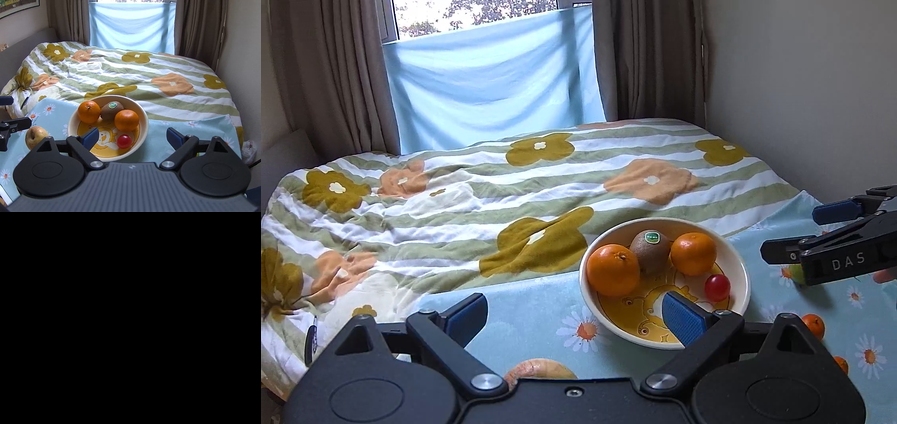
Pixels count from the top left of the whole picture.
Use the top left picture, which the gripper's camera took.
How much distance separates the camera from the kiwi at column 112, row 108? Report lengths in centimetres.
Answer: It's 30.6 centimetres away.
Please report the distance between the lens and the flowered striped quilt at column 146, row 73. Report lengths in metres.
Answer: That's 0.869 metres.
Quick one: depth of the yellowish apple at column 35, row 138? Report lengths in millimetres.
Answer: Roughly 209 millimetres.
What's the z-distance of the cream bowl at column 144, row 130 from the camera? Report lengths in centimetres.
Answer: Close to 27.2 centimetres.
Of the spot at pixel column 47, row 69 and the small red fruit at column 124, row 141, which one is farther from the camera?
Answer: The spot at pixel column 47, row 69 is farther.
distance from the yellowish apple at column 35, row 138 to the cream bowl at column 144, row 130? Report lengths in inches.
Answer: I get 10.2 inches.
